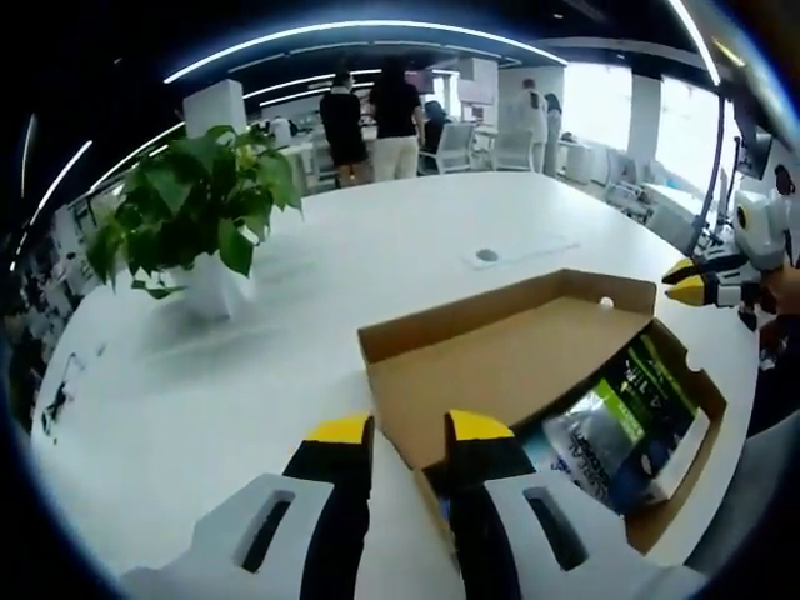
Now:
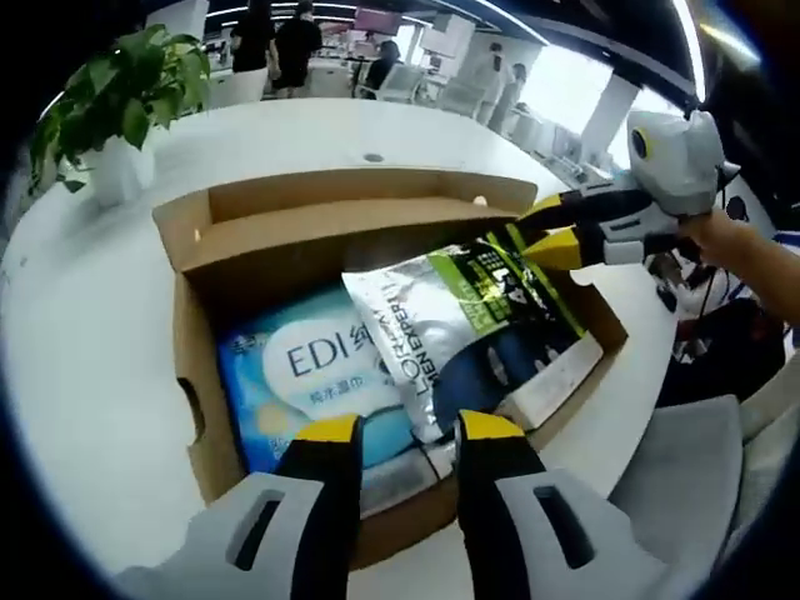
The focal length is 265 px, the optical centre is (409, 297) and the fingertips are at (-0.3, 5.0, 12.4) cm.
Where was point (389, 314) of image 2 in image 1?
[578, 448]
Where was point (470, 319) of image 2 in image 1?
[629, 435]
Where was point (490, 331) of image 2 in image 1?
[641, 439]
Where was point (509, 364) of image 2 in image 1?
[652, 458]
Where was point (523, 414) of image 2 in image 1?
[660, 490]
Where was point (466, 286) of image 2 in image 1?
[624, 408]
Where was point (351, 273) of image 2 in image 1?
[547, 420]
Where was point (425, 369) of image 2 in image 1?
[603, 480]
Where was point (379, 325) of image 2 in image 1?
[572, 459]
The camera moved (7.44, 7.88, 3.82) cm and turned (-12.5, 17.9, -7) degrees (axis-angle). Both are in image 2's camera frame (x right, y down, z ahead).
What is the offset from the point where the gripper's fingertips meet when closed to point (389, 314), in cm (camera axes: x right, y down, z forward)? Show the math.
In image 1: (578, 448)
Lens distortion: too large to triangulate
Depth ≈ 16.5 cm
Right of the camera = (x - centre x) * depth / focal length = (389 - 409) * 16.5 / 265 = -1.2 cm
Down from the camera = (y - centre y) * depth / focal length = (314 - 297) * 16.5 / 265 = 1.1 cm
From the fingertips = (right, down, depth) - fingertips = (-1.2, 1.1, 16.5) - (-0.3, 5.0, 12.4) = (-0.9, -3.9, 4.1) cm
Would the fingertips close on that exact spot? no
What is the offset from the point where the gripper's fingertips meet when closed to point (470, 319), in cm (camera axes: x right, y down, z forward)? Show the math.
In image 1: (629, 435)
Lens distortion: too large to triangulate
Depth ≈ 16.9 cm
Right of the camera = (x - centre x) * depth / focal length = (470 - 409) * 16.9 / 265 = 3.9 cm
Down from the camera = (y - centre y) * depth / focal length = (319 - 297) * 16.9 / 265 = 1.4 cm
From the fingertips = (right, down, depth) - fingertips = (3.9, 1.4, 16.9) - (-0.3, 5.0, 12.4) = (4.2, -3.6, 4.5) cm
Would the fingertips close on that exact spot? no
